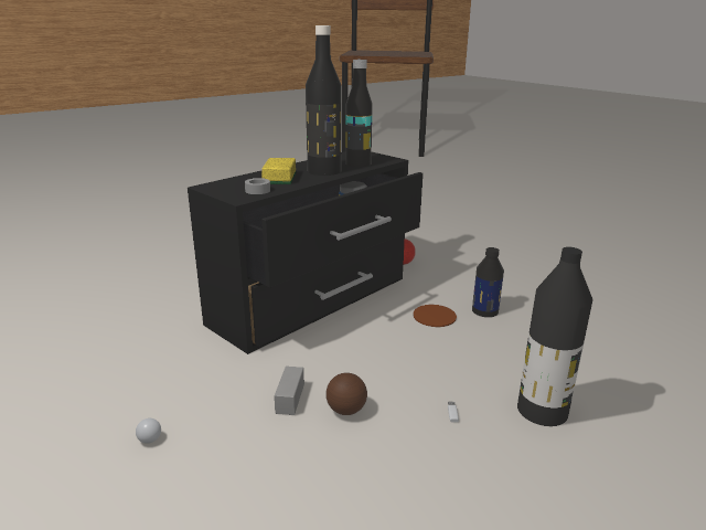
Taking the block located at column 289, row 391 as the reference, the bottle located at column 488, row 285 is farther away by 0.3 metres.
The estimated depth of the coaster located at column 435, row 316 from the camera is 1.3 metres.
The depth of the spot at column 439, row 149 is 2.9 metres.
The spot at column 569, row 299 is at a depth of 0.9 metres.
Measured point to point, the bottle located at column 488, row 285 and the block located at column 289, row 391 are 0.5 metres apart.
